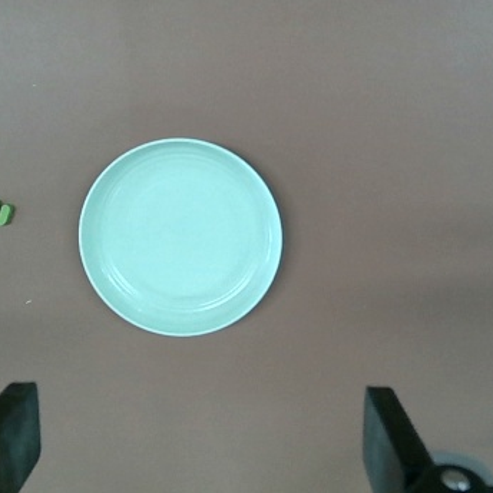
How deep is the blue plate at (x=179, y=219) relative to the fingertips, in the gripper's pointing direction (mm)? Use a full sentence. The approach depth from the fingertips to the blue plate is about 398 mm.
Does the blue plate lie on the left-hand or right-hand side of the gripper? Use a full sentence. With respect to the fingers, the blue plate is located on the left.
